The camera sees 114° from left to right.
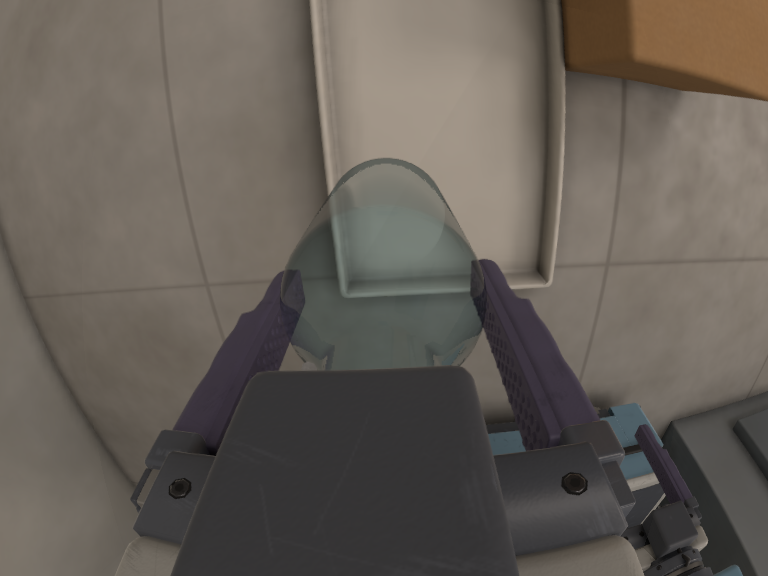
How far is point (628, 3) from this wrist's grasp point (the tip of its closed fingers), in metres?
0.308

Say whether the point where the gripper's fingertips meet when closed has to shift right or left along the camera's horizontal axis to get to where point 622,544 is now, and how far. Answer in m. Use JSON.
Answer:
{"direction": "right", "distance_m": 0.034}

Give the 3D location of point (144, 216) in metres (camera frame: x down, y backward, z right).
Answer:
(-0.106, -0.486, -0.354)

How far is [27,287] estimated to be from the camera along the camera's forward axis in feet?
1.798

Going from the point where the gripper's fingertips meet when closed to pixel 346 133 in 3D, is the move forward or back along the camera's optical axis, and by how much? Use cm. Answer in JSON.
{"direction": "forward", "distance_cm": 26.2}

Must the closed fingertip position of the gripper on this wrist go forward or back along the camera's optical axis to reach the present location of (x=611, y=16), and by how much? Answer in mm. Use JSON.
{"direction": "forward", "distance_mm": 68}

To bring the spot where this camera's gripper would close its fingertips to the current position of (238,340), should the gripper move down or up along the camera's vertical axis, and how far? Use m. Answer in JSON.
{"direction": "down", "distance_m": 0.020}

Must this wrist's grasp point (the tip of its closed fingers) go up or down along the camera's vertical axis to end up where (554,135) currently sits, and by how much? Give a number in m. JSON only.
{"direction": "up", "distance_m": 0.178}

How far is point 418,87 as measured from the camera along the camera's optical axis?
1.323 feet

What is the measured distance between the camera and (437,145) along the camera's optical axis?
43.5 centimetres

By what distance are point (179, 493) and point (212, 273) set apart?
0.524 metres

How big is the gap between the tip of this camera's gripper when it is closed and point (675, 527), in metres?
0.272

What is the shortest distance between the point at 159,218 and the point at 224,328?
0.655 feet

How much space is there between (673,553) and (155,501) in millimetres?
315

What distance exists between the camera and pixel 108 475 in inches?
29.52

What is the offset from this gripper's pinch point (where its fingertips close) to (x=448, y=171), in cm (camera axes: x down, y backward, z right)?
(-13.9, -28.1, 7.8)

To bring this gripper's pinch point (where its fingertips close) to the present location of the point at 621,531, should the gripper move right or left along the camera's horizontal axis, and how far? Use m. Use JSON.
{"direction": "right", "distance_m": 0.035}

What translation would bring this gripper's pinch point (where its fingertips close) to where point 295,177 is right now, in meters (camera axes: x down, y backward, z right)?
(-0.137, -0.295, -0.113)

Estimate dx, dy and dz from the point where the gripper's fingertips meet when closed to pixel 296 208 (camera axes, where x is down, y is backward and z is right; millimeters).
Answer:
(-100, -314, -114)

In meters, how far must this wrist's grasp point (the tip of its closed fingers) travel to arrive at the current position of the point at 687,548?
0.294
